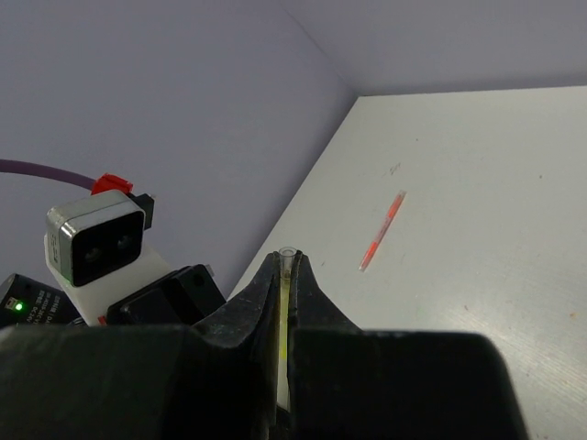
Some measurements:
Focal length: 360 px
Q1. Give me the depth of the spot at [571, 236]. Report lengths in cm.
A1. 39.8 centimeters

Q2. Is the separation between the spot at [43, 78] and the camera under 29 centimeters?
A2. nope

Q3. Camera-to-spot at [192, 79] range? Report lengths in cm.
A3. 70.9 centimeters

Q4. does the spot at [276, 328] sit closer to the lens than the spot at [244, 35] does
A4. yep

